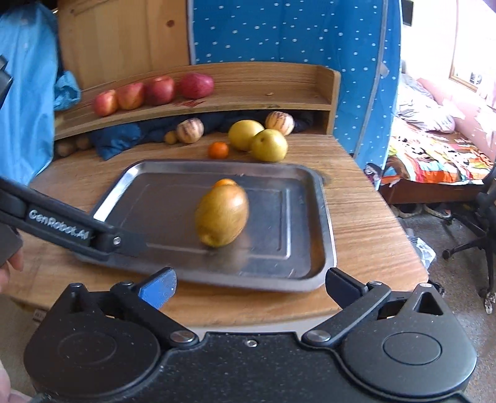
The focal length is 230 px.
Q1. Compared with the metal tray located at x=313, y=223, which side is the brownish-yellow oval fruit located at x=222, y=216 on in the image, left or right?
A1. Left

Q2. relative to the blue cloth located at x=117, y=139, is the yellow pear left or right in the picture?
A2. Right

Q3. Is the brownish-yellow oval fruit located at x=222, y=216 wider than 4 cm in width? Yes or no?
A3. Yes

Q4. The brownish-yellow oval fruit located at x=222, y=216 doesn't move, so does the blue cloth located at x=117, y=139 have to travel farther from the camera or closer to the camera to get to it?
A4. Closer

